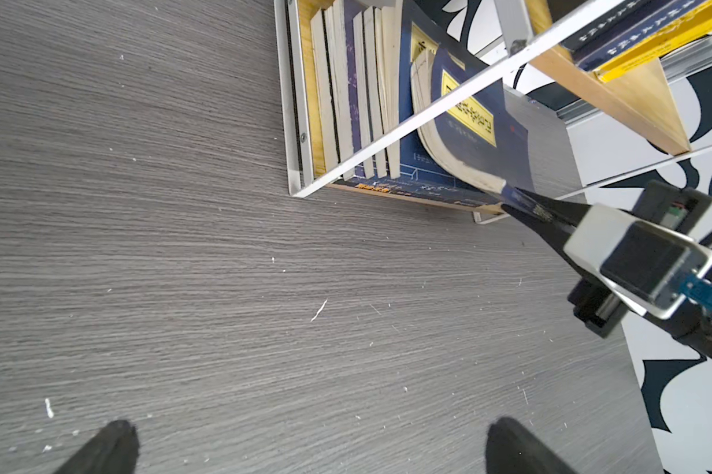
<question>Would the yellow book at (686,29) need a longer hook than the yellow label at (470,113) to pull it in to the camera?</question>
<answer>no</answer>
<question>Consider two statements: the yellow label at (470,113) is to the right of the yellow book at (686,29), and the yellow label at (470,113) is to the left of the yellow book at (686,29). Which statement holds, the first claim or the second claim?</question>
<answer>the second claim</answer>
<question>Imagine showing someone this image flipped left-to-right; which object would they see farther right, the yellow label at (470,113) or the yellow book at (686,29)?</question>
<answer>the yellow label</answer>
